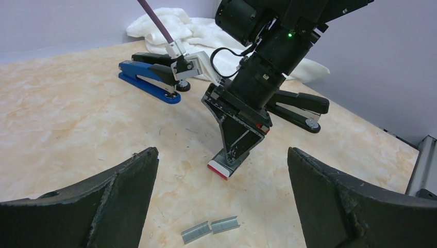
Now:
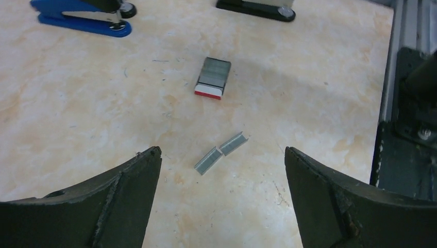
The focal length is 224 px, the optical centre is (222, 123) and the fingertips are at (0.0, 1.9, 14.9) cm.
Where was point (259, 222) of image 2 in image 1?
out of view
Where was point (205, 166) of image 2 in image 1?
[191, 236]
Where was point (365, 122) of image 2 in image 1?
out of view
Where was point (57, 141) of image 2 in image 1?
[84, 167]
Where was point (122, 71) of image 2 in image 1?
[158, 129]
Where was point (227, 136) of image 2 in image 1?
[222, 215]
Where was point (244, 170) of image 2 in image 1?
out of view
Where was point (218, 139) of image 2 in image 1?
[212, 215]
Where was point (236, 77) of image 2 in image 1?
[250, 165]
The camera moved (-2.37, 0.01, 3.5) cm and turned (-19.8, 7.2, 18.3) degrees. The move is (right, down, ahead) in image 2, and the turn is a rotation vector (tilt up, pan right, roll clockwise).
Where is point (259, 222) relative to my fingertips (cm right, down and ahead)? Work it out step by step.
Match in image 1: out of view, so can't triangulate
Depth ≈ 23.9 cm
Right of the camera ≈ 4.1 cm
Down from the camera ≈ 10.6 cm
Offset = (right, down, depth) − fingertips = (4.1, 10.6, 23.9) − (0.0, 1.9, 14.9) = (4.1, 8.7, 9.0) cm
Between the fingers? no
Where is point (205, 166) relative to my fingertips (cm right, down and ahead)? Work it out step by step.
Match in image 1: (191, 236)
Lens distortion: small
Corrected for the turn = (191, 236) rotated by (19.8, -7.2, -18.3) degrees = (189, 160)
Parallax in x = 189 − 205 = -16 px
Pixels from centre = 189 − 222 = -33 px
Depth = (focal length × move right − pixels from centre × move ahead) ÷ parallax = (224 × (-2.37) − (-33) × 3.5) ÷ (-16) = (-530.88 − (-115.5)) ÷ (-16) = -415.38 ÷ (-16) = 26.0 cm
Right of the camera = (x − centre x) × depth ÷ focal length = (205 − 222) × 26.0 ÷ 224 = -2.0 cm
Down from the camera = (y − centre y) × depth ÷ focal length = (166 − 123) × 26.0 ÷ 224 = 5.0 cm
Offset = (right, down, depth) − fingertips = (-2.0, 5.0, 26.0) − (0.0, 1.9, 14.9) = (-2.0, 3.1, 11.1) cm
Between the fingers? no
